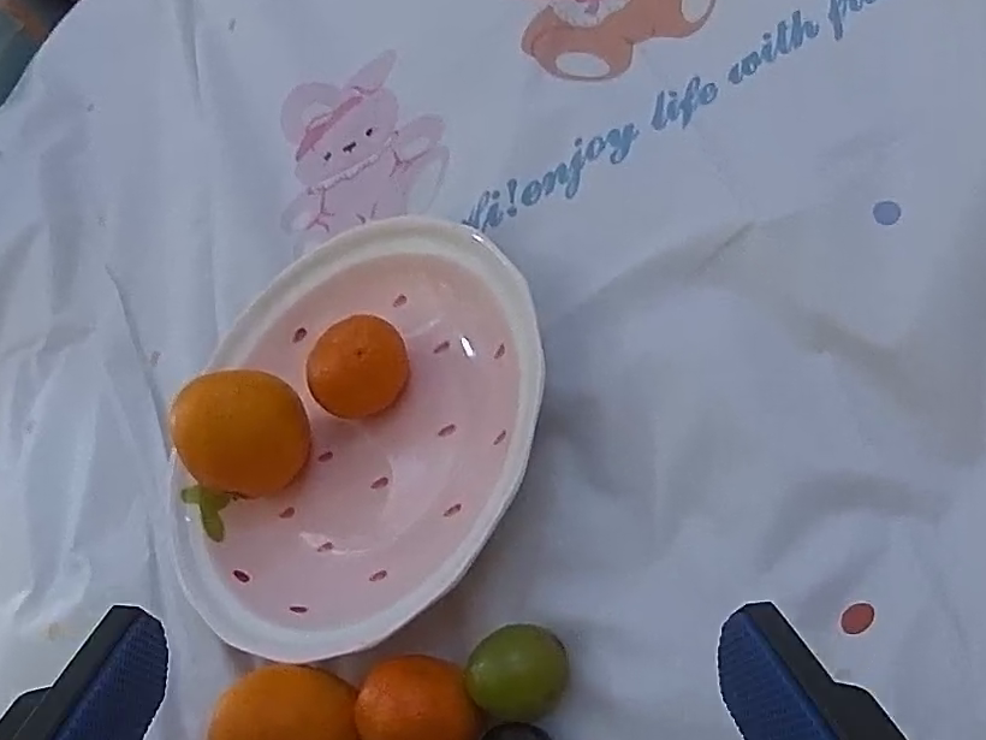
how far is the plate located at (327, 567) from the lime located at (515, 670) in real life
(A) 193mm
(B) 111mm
B
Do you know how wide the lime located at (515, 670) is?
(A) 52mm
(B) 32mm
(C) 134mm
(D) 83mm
B
